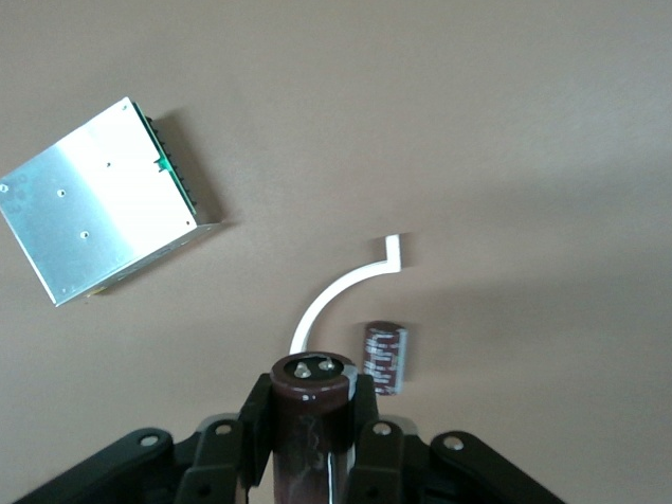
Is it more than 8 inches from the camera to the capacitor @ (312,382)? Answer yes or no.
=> No
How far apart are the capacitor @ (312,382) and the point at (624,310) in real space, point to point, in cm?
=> 26.1 centimeters
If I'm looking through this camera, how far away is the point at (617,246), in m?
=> 0.282 meters
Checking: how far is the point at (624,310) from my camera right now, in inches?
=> 11.3 inches
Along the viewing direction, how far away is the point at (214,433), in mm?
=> 116 millimeters
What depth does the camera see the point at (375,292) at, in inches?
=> 12.1 inches
